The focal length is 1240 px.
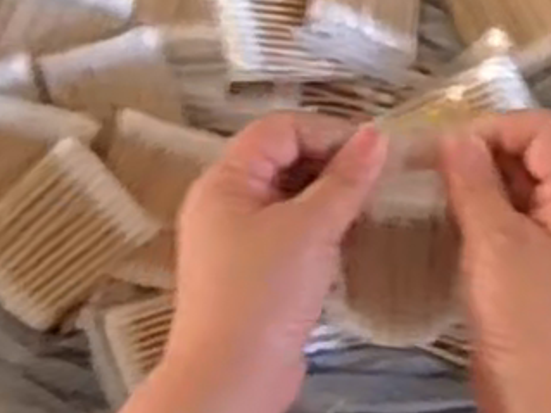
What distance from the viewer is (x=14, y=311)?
0.55m

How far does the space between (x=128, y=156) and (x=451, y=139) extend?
152mm

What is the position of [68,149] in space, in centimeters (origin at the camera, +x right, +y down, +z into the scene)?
(-8.8, -2.4, 53.3)

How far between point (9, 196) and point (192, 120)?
0.09 meters

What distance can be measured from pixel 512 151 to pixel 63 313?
0.703 ft

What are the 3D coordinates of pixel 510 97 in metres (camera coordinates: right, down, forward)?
(0.104, -0.048, 0.544)

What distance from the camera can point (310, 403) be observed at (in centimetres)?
56.3

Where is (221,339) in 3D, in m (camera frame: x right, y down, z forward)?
(-0.019, 0.047, 0.444)

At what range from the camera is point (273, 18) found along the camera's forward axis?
55.8 cm

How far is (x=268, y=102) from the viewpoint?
0.58 metres

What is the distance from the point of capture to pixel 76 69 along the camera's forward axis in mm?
560

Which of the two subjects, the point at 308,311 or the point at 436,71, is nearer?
the point at 308,311

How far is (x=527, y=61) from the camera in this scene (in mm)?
566

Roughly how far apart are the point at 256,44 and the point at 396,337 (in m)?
0.14

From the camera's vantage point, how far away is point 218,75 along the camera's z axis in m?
0.57

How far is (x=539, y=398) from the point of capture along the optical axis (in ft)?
1.42

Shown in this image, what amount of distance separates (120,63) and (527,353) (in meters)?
0.23

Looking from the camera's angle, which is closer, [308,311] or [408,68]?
[308,311]

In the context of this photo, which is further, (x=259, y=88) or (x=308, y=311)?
(x=259, y=88)

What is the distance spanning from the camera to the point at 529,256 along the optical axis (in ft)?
1.46

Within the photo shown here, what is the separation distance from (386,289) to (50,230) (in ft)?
0.48
